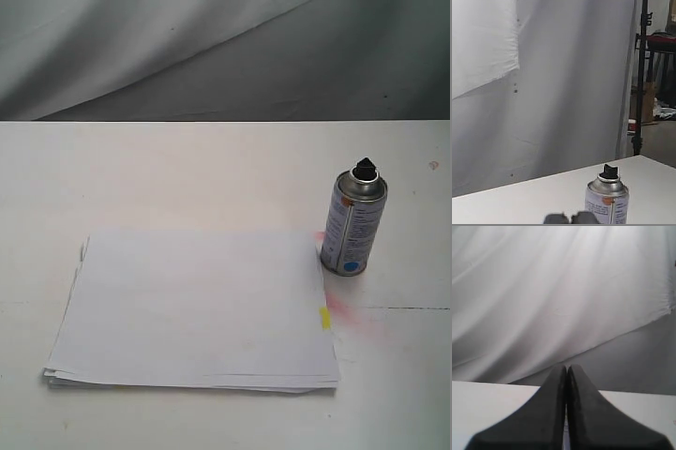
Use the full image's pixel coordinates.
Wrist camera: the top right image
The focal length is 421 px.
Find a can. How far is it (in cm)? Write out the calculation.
Location: (607, 208)
Edges: (585, 203), (627, 208)
Size in the image = sqrt((627 - 585)^2 + (208 - 203)^2) = 42 px
True size: about 5.9 cm
Depth = focal length * true size / size in the image = 421 * 5.9 / 42 = 59.1 cm
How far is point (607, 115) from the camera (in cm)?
151.4
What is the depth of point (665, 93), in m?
5.720
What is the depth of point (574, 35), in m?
1.302
